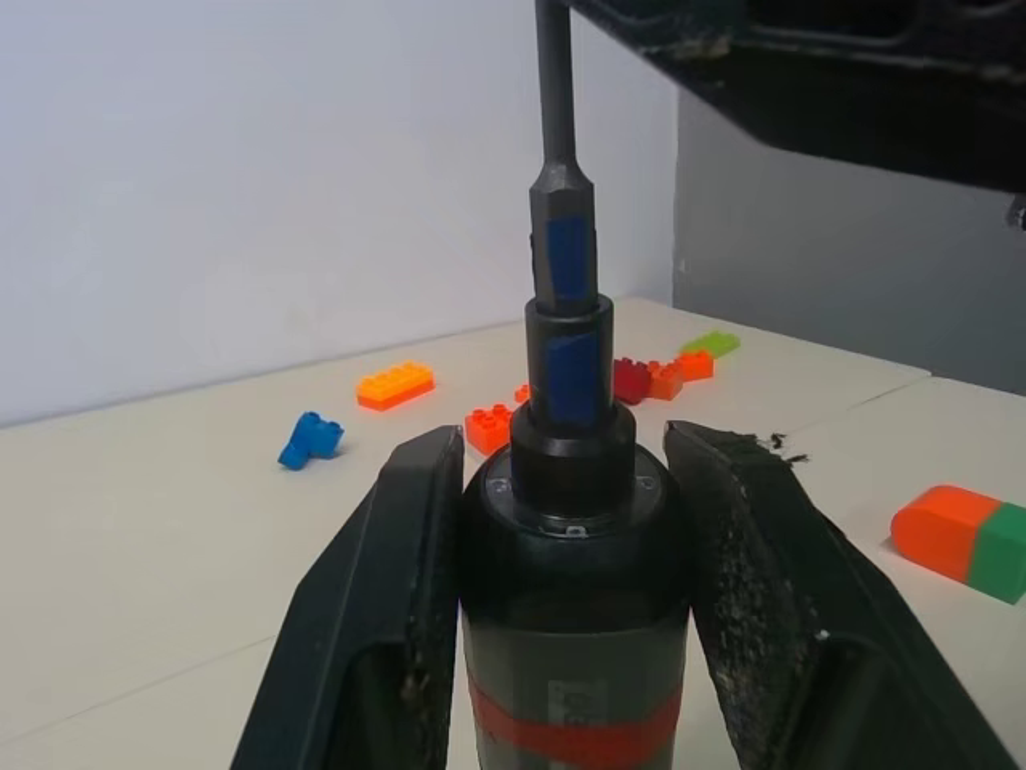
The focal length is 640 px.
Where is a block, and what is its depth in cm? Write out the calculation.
Position in the image: (401, 384)
Opposite edges: (357, 400), (431, 373)
Span in pixels = √((431 − 357)² + (400 − 373)²) = 79 px
Physical span ≈ 6.9 cm
Depth = focal length × physical span / span in pixels = 640 × 6.9 / 79 = 55.9 cm
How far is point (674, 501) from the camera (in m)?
0.085
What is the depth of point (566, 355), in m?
0.075
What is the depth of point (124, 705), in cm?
24.6
